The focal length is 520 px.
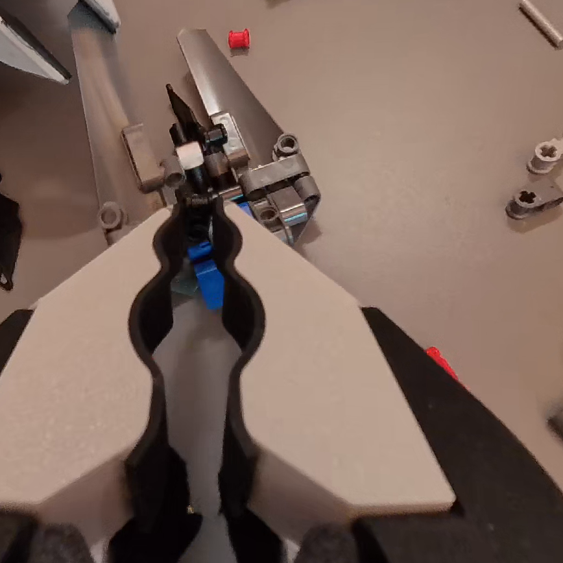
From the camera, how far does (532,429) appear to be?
15.8 centimetres

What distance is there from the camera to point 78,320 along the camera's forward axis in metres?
0.087

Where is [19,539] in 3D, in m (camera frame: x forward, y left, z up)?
(0.057, 0.030, -0.029)

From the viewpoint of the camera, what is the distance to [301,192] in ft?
0.550

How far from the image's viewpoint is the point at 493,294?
0.173 metres

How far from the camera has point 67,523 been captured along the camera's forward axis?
2.45 inches

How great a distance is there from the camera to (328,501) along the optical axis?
0.221 ft

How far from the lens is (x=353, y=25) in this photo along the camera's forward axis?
8.60 inches

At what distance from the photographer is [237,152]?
167mm

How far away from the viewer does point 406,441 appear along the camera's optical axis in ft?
0.249
